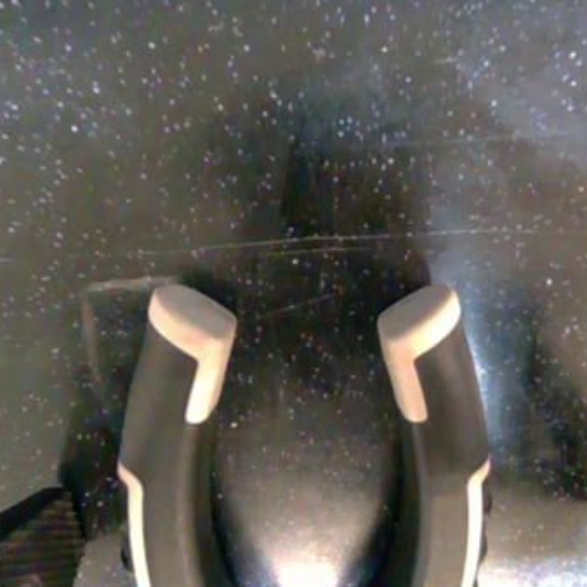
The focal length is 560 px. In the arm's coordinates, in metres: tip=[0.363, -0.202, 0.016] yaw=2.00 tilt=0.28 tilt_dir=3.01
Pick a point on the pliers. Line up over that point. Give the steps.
Pliers: at (179, 450)
Going straight down, the gripper lands at: (336, 513)
Error right in the image ≈ -0.023 m
Error up in the image ≈ 0.018 m
Image right, in the arm's axes = (cos(yaw), sin(yaw)) = (cos(2.00), sin(2.00)) = (-0.416, 0.909)
Image up, in the arm's axes = (-sin(yaw), cos(yaw)) = (-0.909, -0.416)
Move = error right · image right + error up · image up = -0.023 · (-0.416, 0.909) + 0.018 · (-0.909, -0.416) = (-0.007, -0.028) m
New position = tip + move = (0.363, -0.202) + (-0.007, -0.028) = (0.356, -0.230) m
Length of the move = √((-0.007)² + (-0.028)²) = 0.029 m
Lined up already (within 0.02 m)? 0.029 ≥ 0.02, so no
